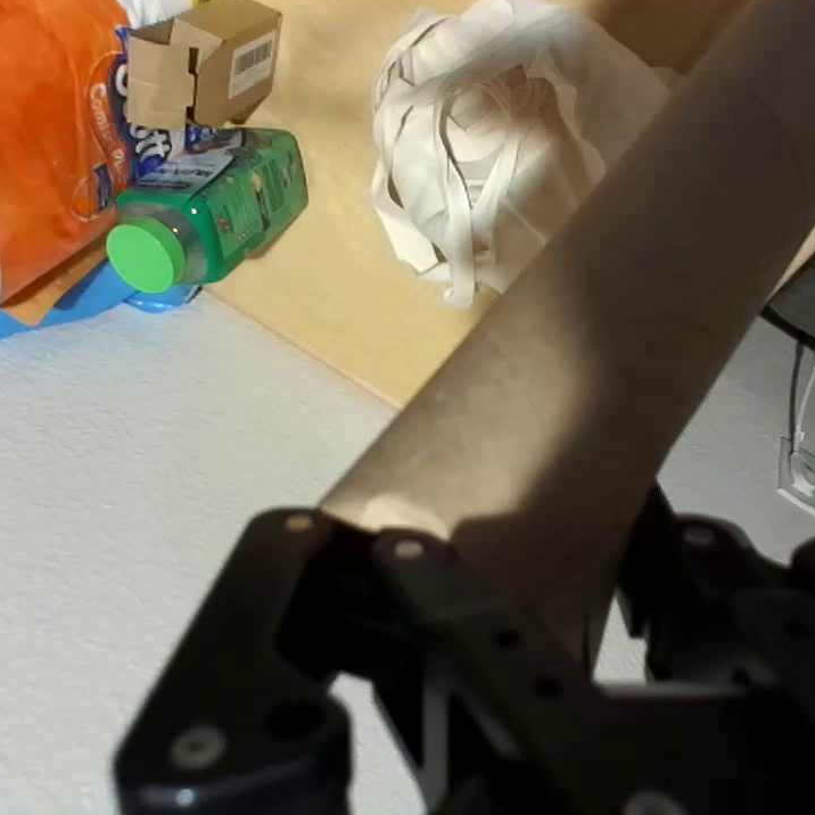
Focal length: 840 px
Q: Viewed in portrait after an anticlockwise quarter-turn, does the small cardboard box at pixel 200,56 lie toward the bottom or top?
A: Bottom.
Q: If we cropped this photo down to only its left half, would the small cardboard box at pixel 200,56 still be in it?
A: Yes.
